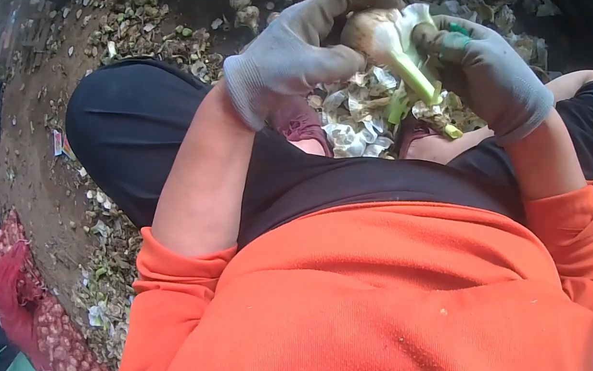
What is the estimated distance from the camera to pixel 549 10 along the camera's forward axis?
42.6 centimetres

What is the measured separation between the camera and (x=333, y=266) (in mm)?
172

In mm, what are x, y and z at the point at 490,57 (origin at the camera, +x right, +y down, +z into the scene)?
(143, -103, 177)

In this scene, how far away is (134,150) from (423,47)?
274 millimetres

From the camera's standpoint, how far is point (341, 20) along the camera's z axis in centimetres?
22.1

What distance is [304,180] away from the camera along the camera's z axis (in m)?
0.271

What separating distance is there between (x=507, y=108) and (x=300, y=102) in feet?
1.358

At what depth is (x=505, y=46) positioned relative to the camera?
181 millimetres

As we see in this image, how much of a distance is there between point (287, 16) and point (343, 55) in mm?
56

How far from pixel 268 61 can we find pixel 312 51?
32 millimetres

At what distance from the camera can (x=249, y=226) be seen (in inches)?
11.35

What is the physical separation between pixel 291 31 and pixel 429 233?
17.2 centimetres

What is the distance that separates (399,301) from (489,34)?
0.751 ft

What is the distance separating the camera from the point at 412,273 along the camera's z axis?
6.04 inches

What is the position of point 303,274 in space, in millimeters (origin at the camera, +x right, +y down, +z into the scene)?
(3, 53, 173)

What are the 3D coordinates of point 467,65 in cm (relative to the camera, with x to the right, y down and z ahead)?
(13.2, -10.1, 19.7)

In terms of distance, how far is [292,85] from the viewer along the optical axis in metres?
0.207

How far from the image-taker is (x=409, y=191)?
0.221 m
